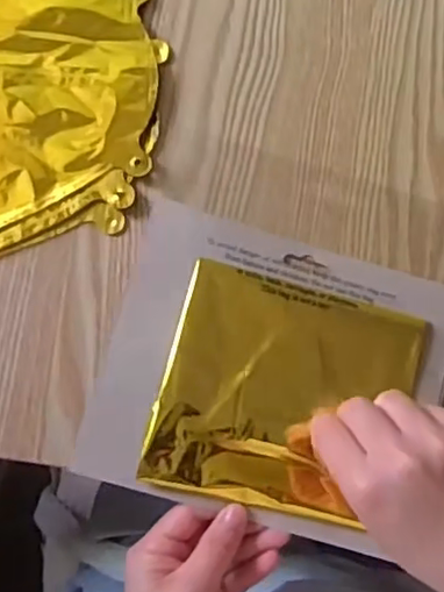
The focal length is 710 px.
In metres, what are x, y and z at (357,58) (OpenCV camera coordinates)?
(0.085, -0.148, 0.446)

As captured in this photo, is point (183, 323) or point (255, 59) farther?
point (255, 59)

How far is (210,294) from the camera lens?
408mm

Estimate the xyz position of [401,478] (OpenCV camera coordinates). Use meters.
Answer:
(0.083, 0.085, 0.320)

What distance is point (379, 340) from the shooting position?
407 millimetres

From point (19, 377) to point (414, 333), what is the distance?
0.765ft

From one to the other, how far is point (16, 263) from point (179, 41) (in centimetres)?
16.8

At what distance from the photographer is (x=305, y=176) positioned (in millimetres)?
436

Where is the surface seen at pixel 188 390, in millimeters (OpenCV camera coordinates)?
(-18, 53, 401)

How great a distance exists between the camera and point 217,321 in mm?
406

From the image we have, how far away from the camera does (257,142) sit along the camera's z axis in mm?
439

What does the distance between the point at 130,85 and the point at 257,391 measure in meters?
0.20

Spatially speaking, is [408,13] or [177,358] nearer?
[177,358]

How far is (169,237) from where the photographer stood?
16.66 inches

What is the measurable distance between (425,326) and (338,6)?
208 mm

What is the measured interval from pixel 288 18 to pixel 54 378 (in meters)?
0.26

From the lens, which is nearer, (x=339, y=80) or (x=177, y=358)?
(x=177, y=358)

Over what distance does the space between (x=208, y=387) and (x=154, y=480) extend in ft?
0.19

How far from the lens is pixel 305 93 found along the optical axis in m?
0.44

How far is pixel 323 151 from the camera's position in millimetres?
438

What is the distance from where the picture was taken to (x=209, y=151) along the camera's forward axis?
0.44 metres
